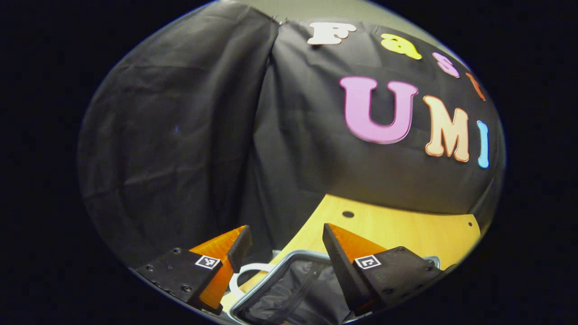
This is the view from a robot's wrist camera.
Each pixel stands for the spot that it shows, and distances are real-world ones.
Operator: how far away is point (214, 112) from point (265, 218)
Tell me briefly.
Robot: Close to 684 millimeters.
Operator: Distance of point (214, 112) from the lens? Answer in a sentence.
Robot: Point (214, 112) sits about 443 millimeters away.
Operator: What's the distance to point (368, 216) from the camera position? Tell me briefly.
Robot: Around 495 millimeters.
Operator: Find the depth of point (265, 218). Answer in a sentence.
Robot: I'd estimate 790 millimeters.
